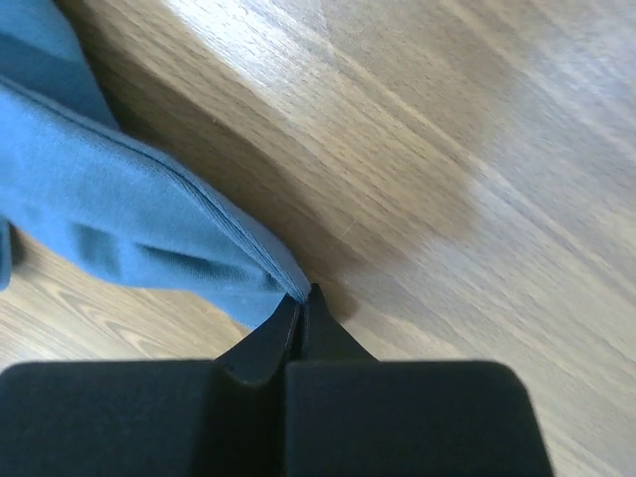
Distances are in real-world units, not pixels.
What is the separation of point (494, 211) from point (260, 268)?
0.270 ft

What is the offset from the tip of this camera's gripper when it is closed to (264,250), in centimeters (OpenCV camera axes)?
(-1.4, -1.6, -1.5)

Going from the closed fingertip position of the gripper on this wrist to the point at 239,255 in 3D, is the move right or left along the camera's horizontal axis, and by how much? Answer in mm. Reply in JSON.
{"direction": "left", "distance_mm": 24}

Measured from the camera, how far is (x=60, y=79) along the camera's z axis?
0.122 metres

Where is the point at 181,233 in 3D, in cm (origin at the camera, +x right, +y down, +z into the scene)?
(-5.0, -0.3, 14.1)

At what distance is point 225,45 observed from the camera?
4.42 inches

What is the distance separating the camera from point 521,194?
115 mm

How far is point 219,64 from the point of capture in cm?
11.6

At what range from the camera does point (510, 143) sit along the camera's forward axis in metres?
0.108

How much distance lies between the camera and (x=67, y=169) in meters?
0.131

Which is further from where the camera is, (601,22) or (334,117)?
(334,117)

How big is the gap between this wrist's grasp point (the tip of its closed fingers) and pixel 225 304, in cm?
4.1

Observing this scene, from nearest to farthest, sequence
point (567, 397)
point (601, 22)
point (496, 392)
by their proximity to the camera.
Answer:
1. point (496, 392)
2. point (601, 22)
3. point (567, 397)

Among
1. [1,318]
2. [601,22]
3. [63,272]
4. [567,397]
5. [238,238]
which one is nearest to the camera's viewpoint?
[601,22]

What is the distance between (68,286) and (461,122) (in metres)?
0.210

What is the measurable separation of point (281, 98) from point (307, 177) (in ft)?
0.087

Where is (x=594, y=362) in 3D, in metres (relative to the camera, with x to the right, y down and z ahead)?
(0.103, 0.045, 0.146)

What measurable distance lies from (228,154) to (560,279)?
0.391 ft

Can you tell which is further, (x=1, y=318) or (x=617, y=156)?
(x=1, y=318)

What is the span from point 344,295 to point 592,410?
0.114 m

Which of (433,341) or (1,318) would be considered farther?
(1,318)

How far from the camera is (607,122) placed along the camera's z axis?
0.099 meters

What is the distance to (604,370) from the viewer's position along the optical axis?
0.481ft

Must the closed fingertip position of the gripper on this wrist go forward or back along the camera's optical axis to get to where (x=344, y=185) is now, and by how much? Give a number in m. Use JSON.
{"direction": "back", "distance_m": 0.020}

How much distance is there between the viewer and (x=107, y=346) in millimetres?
238

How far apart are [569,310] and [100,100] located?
0.174 m

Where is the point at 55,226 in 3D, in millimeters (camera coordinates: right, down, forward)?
(-103, -6, 151)
